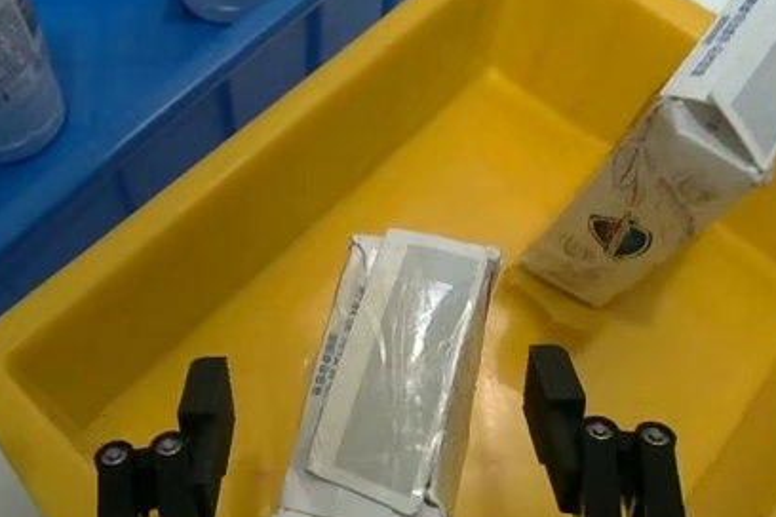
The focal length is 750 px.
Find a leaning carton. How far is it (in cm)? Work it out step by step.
Location: (689, 151)
Edge pixels: (647, 108), (750, 189)
Apparent size = √((750 − 647)² + (189 − 108)²) = 131 px
Actual size ≈ 3.2 cm
Depth = focal length × actual size / apparent size = 750 × 3.2 / 131 = 18.3 cm
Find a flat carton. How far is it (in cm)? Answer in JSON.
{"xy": [404, 310], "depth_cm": 15.4}
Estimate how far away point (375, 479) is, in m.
0.140
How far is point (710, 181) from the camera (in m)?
0.186
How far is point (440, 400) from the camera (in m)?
0.147
